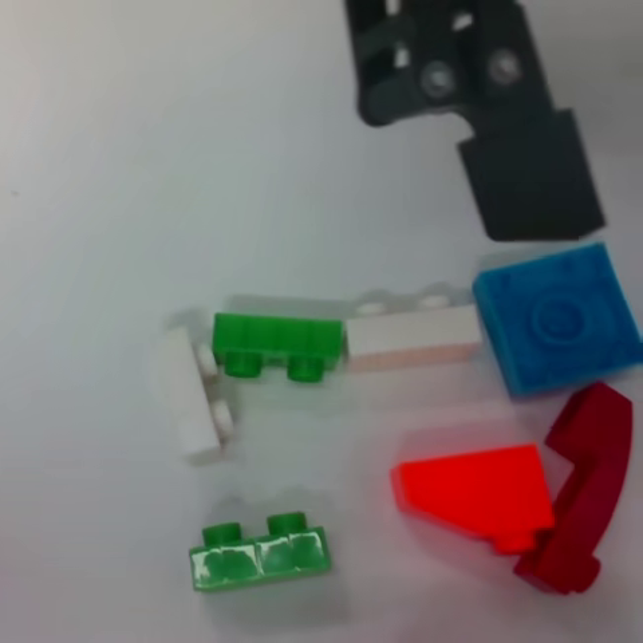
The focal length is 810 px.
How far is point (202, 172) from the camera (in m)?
0.228
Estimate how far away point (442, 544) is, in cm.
19.7
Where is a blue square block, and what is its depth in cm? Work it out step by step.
Position in the image: (560, 327)
Endpoints: (538, 260), (579, 383)
Size in pixels = √((579 − 538)² + (383 − 260)²) = 130 px
Actual size ≈ 3.2 cm
Depth = focal length × actual size ÷ size in pixels = 810 × 3.2 ÷ 130 = 19.9 cm
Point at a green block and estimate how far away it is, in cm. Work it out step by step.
Position in the image: (248, 342)
Endpoints: (213, 344), (340, 352)
Size in pixels = √((340 − 213)² + (352 − 344)²) = 127 px
Actual size ≈ 3.1 cm
Depth = focal length × actual size ÷ size in pixels = 810 × 3.1 ÷ 127 = 19.8 cm
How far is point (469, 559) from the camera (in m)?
0.196
